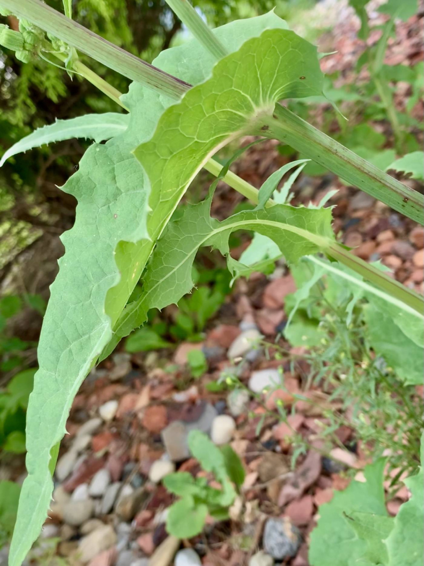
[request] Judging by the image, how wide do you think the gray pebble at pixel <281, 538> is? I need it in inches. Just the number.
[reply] 1.0
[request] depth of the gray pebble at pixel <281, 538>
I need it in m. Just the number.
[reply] 0.416
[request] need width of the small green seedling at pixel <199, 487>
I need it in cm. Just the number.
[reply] 4.9
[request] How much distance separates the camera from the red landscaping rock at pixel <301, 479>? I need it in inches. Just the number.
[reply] 17.6
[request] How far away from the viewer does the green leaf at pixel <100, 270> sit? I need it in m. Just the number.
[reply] 0.244
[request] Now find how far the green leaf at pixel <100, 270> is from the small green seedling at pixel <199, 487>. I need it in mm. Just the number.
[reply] 259
